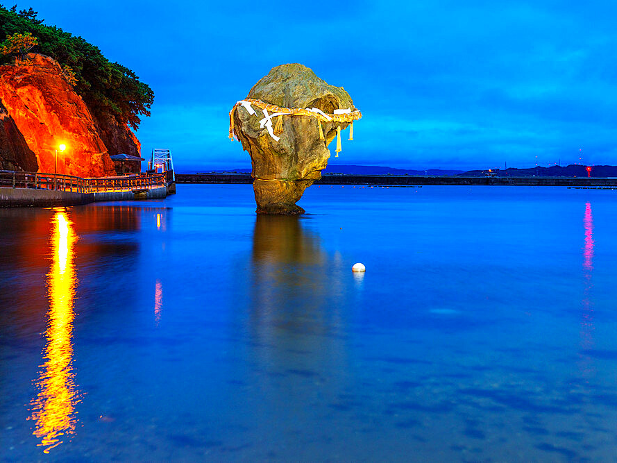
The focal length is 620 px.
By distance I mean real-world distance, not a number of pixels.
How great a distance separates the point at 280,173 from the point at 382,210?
1461 cm

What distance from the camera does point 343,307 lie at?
790 centimetres

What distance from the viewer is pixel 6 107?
144ft

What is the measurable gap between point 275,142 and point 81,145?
111 feet

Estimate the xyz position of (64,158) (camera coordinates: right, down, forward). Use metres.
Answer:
(-21.09, -6.29, 53.36)

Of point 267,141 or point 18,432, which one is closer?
point 18,432

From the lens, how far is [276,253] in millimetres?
13620

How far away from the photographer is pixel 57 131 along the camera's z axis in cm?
5217

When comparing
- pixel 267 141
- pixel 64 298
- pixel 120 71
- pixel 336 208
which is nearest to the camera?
pixel 64 298

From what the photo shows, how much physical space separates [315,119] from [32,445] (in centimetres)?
2363

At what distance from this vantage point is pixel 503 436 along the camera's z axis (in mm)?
3913

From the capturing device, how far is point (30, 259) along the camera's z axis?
12.1 meters

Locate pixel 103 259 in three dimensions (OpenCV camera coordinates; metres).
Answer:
(-4.11, 0.56, 12.38)

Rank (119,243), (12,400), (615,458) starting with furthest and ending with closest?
1. (119,243)
2. (12,400)
3. (615,458)

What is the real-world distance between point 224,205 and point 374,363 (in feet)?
131

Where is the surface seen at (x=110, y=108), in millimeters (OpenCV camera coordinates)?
(-21451, -13275, 66821)

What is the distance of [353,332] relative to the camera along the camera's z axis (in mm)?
6551

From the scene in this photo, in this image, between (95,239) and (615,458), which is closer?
(615,458)

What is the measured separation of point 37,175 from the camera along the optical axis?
36.5 metres

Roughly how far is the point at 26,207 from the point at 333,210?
17174 mm

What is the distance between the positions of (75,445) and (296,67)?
2480cm

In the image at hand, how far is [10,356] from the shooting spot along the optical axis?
18.0 feet
